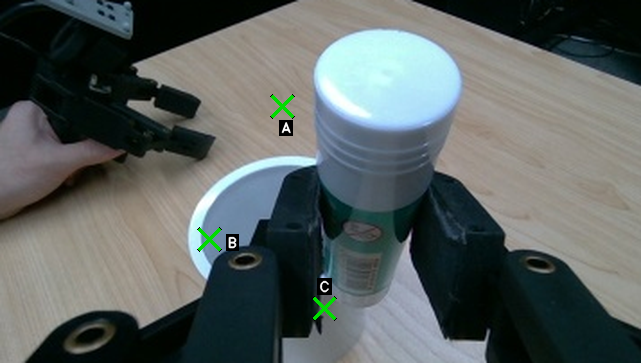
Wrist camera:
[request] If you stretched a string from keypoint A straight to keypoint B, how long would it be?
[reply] Looks like 9.7 inches.
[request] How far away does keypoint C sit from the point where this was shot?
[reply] Estimated at 7.1 inches.
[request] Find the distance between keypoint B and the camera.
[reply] 7.6 inches, roughly.
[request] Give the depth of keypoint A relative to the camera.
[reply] That's 16.3 inches.
